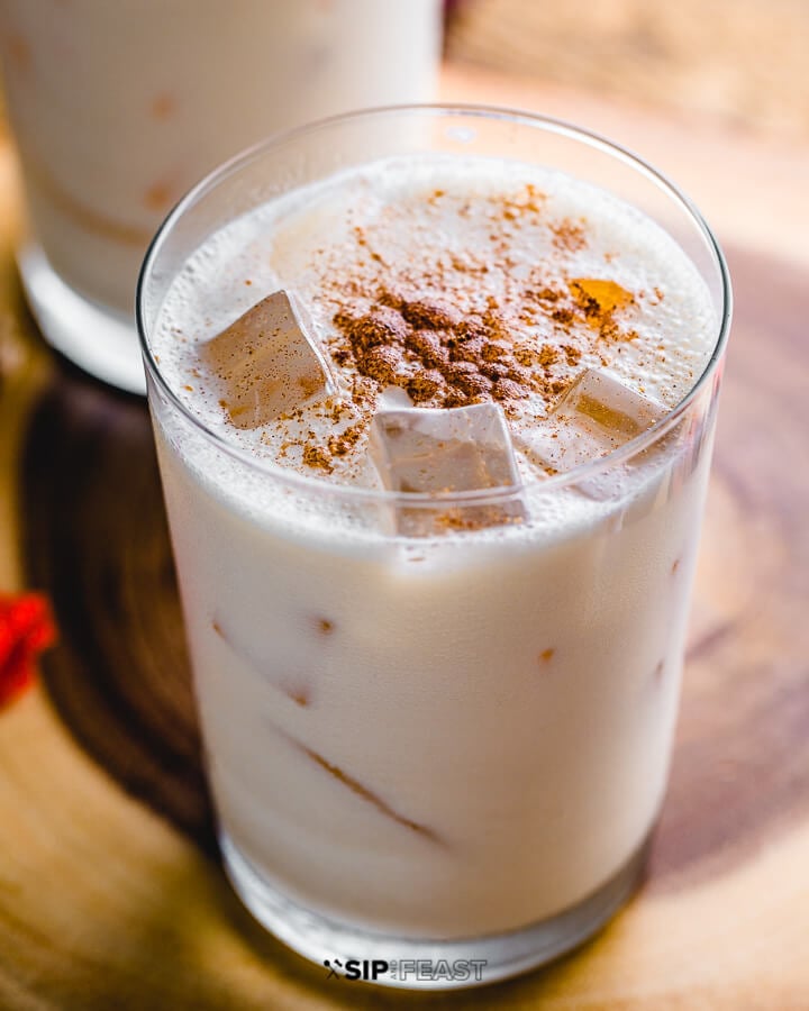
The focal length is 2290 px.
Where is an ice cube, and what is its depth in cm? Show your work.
Pixel: (445, 464)
Edges: (371, 435), (521, 506)
Span in the image = sqrt((521 - 371)**2 + (506 - 435)**2) = 166 px
True span ~ 2.4 cm
Depth = focal length * true span / span in the image = 2290 * 2.4 / 166 = 33.1 cm
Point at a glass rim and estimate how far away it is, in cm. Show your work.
Pixel: (476, 493)
Edges: (135, 309), (728, 304)
Span in the image = sqrt((728 - 135)**2 + (309 - 304)**2) = 593 px
True span ~ 8.6 cm
Depth = focal length * true span / span in the image = 2290 * 8.6 / 593 = 33.2 cm
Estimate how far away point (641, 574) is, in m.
0.343
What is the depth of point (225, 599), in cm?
35.1
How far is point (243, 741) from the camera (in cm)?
37.6
